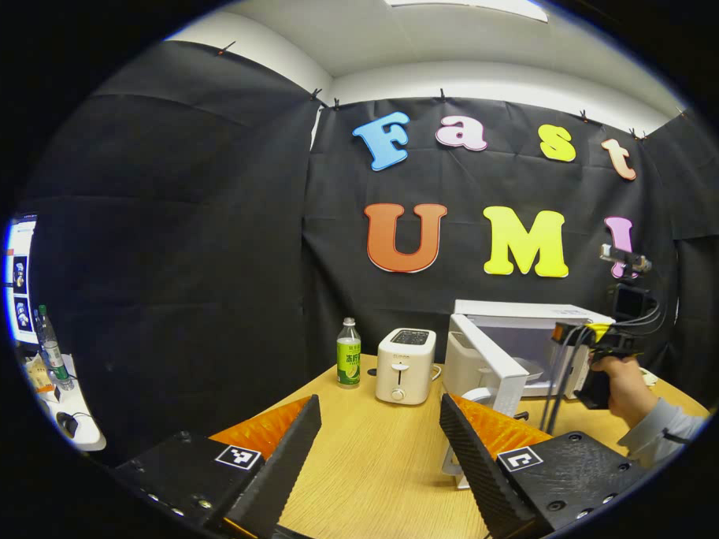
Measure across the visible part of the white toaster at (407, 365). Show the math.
True size ~ 11.6 cm
Edges: (377, 362), (431, 368)
Apparent size = sqrt((431 - 377)**2 + (368 - 362)**2) = 54 px
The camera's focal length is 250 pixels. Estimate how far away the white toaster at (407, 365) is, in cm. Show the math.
Depth = focal length * true size / apparent size = 250 * 11.6 / 54 = 53.7 cm
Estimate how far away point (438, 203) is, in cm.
88.1
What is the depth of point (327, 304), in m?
0.947
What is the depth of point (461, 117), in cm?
83.4
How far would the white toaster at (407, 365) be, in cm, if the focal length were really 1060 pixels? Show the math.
Depth = focal length * true size / apparent size = 1060 * 11.6 / 54 = 227.7 cm
